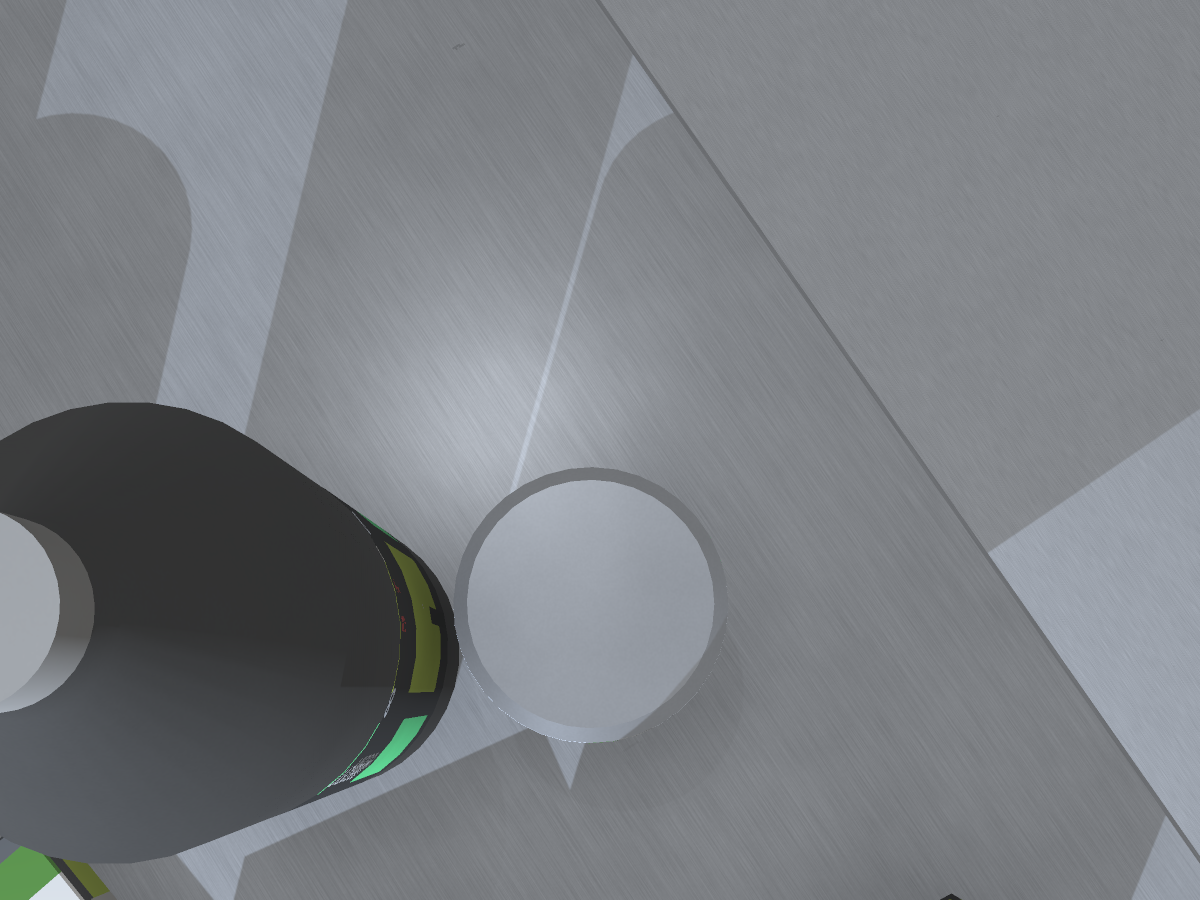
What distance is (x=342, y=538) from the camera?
0.33 metres

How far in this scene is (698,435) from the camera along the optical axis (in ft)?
1.80

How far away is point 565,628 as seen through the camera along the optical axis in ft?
1.42

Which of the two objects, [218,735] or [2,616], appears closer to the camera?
[2,616]

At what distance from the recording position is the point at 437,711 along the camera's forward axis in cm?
51.0

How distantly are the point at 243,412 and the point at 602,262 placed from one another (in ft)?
0.44

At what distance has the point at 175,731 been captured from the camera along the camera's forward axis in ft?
0.91

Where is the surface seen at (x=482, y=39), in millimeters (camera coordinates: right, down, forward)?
(-41, -144, 571)

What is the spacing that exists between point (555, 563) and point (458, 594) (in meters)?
0.03

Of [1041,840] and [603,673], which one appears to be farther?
[1041,840]

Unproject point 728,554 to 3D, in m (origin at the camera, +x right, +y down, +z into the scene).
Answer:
(0.043, 0.035, 0.544)

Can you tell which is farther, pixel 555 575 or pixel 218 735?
pixel 555 575

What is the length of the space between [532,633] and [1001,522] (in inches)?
44.44

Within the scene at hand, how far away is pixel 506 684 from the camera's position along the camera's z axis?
0.43 metres

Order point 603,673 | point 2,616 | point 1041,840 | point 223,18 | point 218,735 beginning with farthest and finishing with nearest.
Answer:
point 223,18 → point 1041,840 → point 603,673 → point 218,735 → point 2,616

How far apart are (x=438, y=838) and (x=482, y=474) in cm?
12.1

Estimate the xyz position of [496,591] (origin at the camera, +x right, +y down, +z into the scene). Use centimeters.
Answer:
(-2.8, 3.8, 43.3)

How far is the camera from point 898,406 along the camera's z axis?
150.8cm

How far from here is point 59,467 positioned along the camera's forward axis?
28.2 cm

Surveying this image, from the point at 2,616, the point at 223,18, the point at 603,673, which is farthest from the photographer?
the point at 223,18

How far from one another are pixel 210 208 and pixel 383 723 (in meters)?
0.24

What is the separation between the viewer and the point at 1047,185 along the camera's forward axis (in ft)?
5.04

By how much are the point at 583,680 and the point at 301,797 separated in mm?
98
